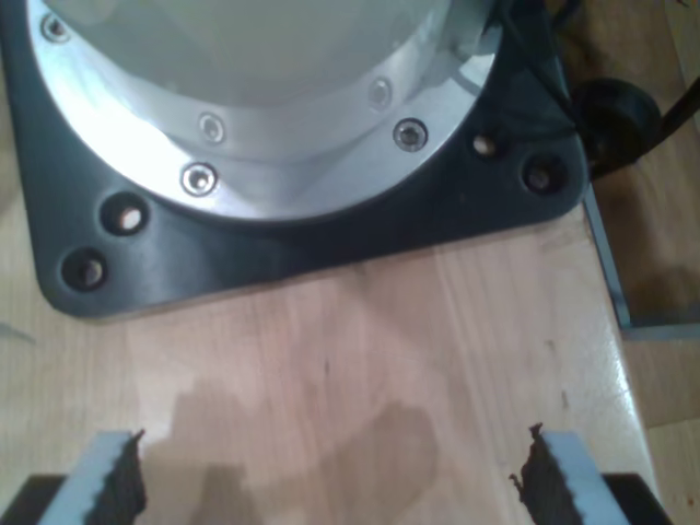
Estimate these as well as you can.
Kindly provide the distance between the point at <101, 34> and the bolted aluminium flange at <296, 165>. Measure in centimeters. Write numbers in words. Six centimetres
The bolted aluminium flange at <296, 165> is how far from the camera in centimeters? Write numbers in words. Sixteen centimetres
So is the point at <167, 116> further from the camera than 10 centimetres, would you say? Yes
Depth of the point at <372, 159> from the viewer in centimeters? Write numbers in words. Sixteen centimetres
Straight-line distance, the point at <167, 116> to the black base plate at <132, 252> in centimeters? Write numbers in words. Four centimetres
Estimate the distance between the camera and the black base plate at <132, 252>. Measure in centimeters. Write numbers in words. Seventeen centimetres
